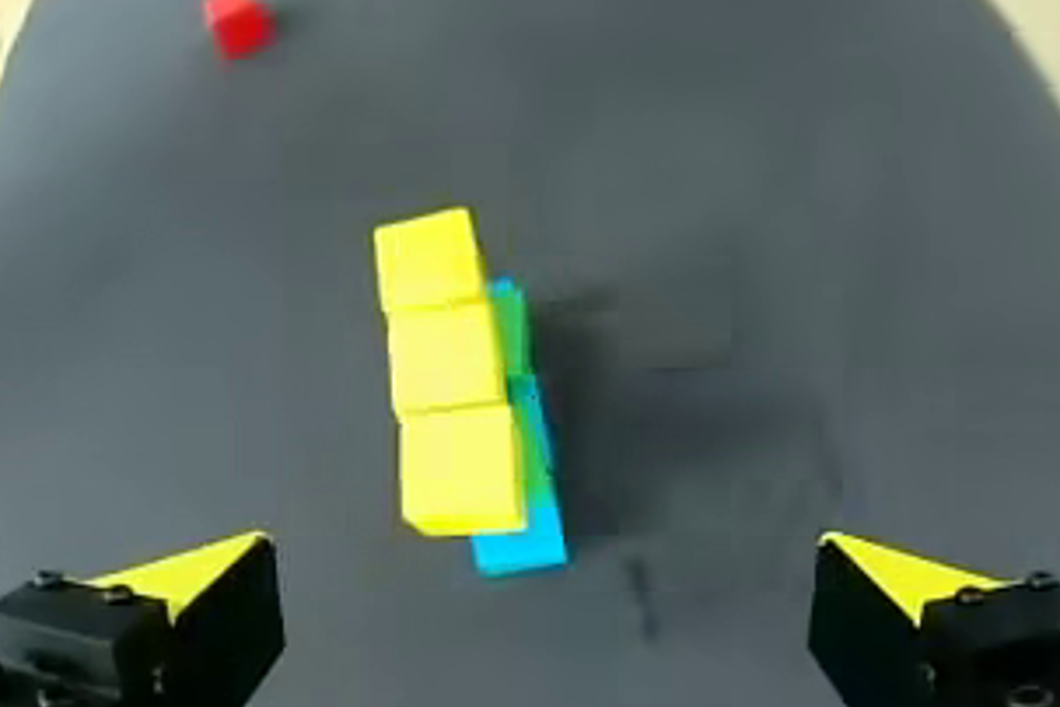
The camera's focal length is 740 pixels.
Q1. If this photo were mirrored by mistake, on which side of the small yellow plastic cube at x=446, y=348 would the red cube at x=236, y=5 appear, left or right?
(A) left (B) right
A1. (B)

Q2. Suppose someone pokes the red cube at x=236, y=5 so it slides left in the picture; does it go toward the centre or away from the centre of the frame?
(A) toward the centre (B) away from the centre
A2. (B)

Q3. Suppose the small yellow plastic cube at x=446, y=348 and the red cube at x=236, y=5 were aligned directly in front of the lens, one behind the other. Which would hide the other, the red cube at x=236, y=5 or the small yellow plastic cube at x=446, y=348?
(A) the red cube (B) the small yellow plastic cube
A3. (B)

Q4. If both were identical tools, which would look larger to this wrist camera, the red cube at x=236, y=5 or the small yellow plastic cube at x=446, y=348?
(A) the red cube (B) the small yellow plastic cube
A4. (B)

